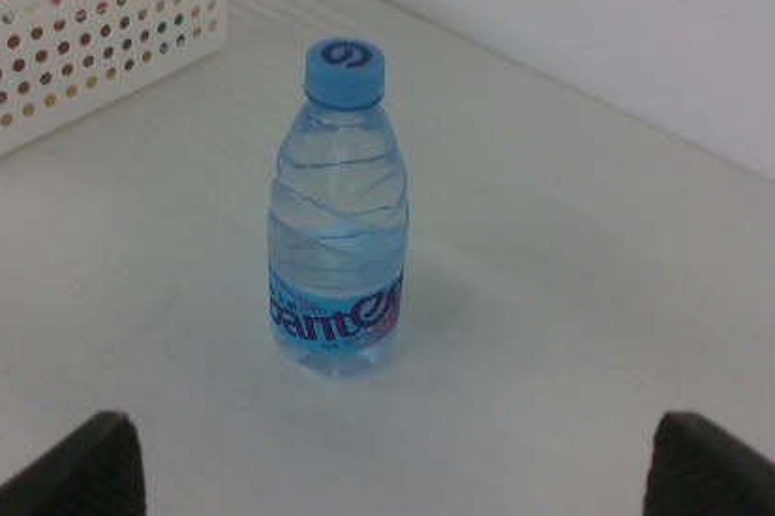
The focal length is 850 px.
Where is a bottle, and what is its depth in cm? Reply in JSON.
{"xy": [340, 192], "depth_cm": 33.9}
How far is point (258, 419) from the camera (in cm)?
39.3
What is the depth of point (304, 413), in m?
0.397
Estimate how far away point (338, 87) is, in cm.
31.4
